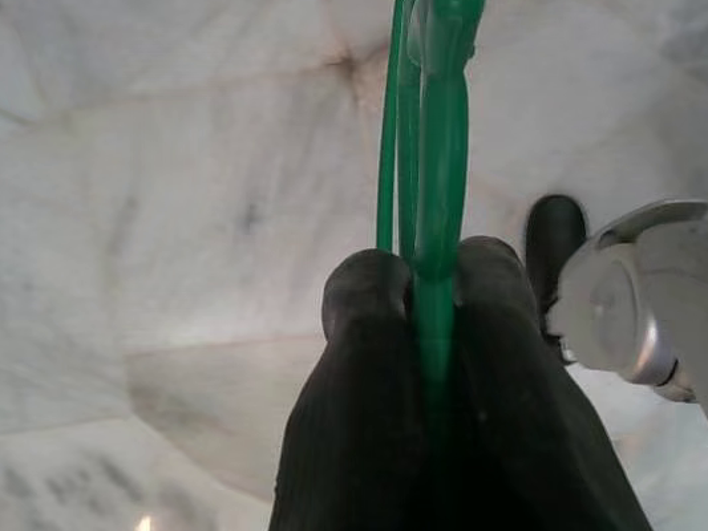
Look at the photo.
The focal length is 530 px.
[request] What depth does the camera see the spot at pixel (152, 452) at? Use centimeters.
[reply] 71.5 centimeters.
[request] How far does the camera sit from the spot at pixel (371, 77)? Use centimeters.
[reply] 59.7 centimeters.
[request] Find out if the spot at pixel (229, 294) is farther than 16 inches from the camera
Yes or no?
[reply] Yes.
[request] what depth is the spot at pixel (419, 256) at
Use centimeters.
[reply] 7.6 centimeters.
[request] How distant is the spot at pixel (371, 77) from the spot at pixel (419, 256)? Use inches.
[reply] 22.2 inches.
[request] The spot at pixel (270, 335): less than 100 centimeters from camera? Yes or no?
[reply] Yes.
